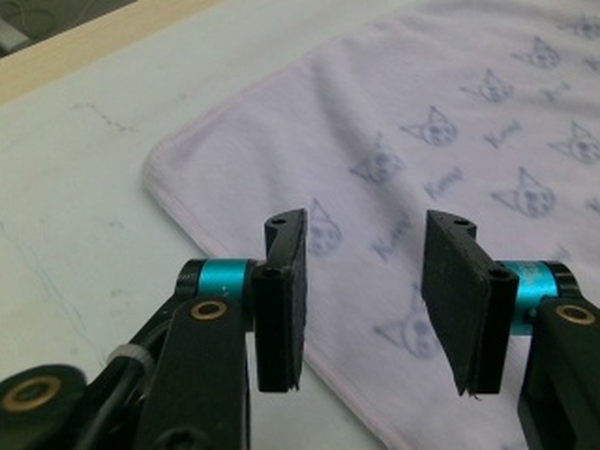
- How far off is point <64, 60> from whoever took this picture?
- 26.7 cm
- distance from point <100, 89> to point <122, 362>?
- 22.3 cm
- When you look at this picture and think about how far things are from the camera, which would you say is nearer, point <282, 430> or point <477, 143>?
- Point <282, 430>
